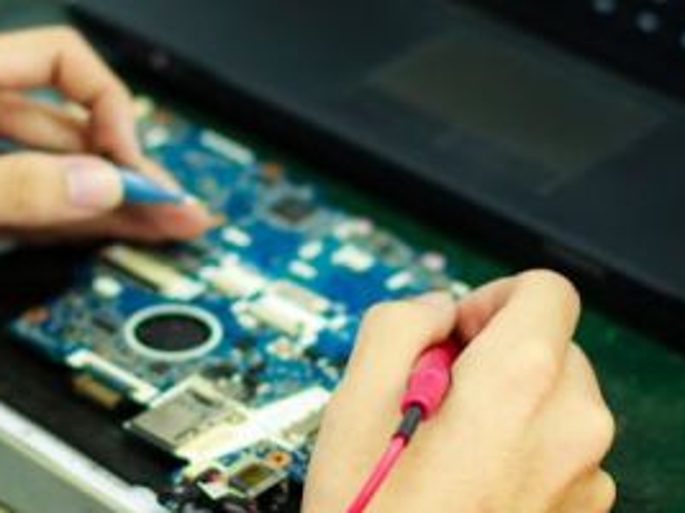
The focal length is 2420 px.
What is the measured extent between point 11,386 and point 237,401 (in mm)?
103

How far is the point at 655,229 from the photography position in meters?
1.02

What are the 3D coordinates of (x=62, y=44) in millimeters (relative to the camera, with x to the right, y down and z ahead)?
(-122, -93, 1076)

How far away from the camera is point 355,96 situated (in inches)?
43.9

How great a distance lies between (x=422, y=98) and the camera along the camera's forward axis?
111 centimetres

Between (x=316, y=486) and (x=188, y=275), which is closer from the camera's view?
(x=316, y=486)

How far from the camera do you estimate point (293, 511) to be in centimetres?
90

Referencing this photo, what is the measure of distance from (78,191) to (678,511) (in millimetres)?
284

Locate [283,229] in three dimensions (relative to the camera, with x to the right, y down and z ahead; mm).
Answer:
(-25, -12, 1046)

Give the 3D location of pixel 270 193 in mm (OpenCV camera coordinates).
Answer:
(-31, -28, 1072)

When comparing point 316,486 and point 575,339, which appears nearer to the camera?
point 316,486

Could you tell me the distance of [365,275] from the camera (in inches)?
39.8

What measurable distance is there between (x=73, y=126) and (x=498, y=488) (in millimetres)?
338

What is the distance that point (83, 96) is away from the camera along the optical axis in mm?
1075

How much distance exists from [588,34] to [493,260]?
15 cm

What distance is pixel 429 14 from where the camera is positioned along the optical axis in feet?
3.83

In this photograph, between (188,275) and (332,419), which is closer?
(332,419)

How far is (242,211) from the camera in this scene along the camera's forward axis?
1.06m

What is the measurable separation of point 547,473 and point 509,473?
2 cm

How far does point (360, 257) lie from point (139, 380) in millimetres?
118

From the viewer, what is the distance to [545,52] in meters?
1.14
